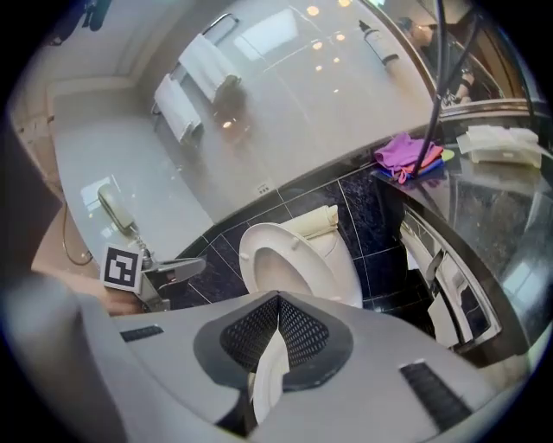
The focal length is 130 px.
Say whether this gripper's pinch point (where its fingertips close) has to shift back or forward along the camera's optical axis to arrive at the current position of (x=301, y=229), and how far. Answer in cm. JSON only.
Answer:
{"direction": "forward", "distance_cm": 37.3}

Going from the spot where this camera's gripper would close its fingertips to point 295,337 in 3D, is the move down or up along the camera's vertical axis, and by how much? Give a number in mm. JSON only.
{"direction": "down", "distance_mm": 28}

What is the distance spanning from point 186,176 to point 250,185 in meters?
0.407

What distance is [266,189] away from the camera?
53.5 cm

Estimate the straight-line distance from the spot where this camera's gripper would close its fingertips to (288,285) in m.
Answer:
0.396

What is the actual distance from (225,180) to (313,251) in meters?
0.490

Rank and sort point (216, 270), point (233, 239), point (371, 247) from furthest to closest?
point (233, 239) > point (216, 270) > point (371, 247)

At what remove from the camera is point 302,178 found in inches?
18.48

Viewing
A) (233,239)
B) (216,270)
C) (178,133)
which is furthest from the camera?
(233,239)

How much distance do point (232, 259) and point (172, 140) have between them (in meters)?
0.767

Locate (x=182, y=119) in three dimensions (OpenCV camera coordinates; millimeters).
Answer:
(-363, -405, 353)

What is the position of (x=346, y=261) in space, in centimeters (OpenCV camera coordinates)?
(26.4, 13.9, 45.9)

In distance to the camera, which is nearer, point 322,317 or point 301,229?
point 322,317

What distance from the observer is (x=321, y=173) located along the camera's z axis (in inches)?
17.29

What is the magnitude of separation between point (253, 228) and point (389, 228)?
1.786ft

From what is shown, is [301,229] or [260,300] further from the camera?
[301,229]

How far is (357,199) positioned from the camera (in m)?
0.449

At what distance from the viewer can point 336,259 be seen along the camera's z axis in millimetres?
418

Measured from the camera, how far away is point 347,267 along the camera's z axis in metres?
0.451

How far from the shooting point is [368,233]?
50.1 cm

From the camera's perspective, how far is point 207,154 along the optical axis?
0.514 meters

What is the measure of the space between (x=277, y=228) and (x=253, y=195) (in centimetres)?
25.3

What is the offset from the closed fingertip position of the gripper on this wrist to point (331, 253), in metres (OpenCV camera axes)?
(0.188, 0.040, 0.307)

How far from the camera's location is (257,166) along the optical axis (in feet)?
1.614

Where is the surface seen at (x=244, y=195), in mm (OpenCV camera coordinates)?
(-148, -138, 577)

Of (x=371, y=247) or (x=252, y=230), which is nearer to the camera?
(x=252, y=230)

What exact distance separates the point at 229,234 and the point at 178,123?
611 mm
